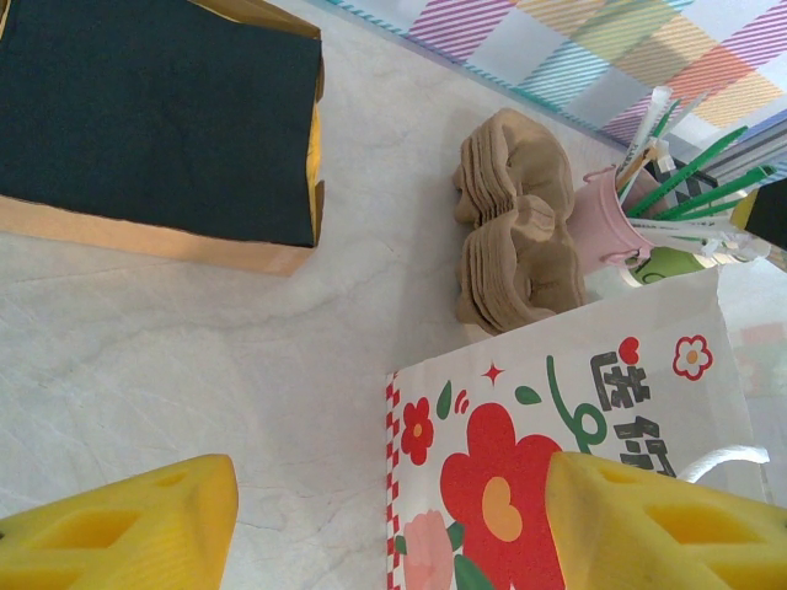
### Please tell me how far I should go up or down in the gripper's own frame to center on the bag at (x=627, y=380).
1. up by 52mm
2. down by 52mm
2.

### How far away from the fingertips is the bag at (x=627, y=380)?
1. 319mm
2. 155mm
2.

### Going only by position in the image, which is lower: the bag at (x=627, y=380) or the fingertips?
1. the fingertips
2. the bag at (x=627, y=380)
1.

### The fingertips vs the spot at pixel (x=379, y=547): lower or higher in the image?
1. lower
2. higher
2.

